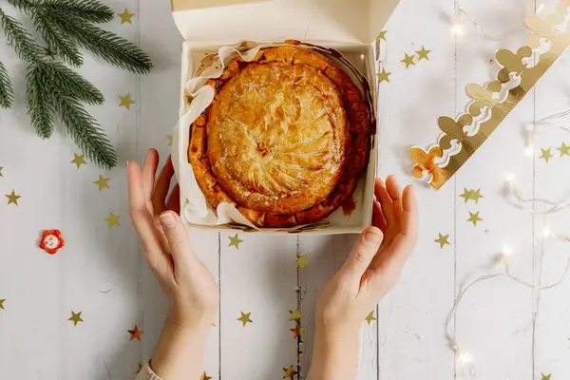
The pie crust seen at (281, 137) is approximately 20.5 cm in width.
From the viewpoint of this photo, the pie crust seen at (281, 137) is 68.8 cm away.
